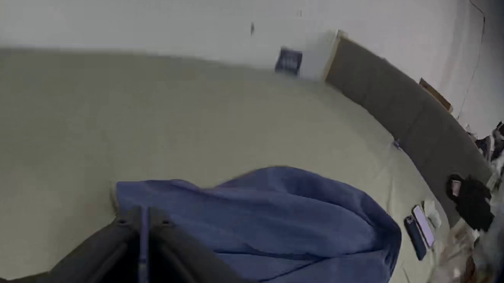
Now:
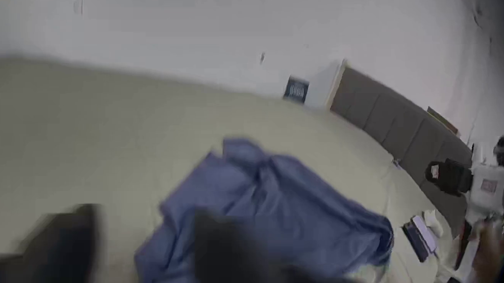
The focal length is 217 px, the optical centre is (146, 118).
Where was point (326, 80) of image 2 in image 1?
[320, 51]
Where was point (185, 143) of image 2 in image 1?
[170, 145]
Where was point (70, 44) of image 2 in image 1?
[35, 28]
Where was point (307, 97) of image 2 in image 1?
[301, 68]
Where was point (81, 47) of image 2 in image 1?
[47, 30]
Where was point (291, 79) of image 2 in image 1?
[283, 50]
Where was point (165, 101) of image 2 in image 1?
[145, 87]
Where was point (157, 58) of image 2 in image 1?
[134, 34]
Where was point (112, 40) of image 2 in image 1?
[81, 18]
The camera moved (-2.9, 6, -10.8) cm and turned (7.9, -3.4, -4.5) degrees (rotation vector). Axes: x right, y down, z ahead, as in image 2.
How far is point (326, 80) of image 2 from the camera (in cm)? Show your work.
In image 1: (320, 51)
Lens distortion: too large to triangulate
Depth by eye ≈ 108.1 cm
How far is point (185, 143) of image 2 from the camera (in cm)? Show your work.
In image 1: (170, 145)
Lens distortion: small
Without the rotation = (170, 145) rotated by (-7.9, 3.4, 4.5) degrees = (181, 179)
Parallax in y = 179 - 143 = 36 px
Pixels from centre = 179 - 118 = 61 px
Depth = (focal length * move down - pixels from centre * move ahead) / parallax = (217 * 6 - 61 * (-10.8)) / 36 = (1302 - (-658.8)) / 36 = 1960.8 / 36 = 54.5 cm
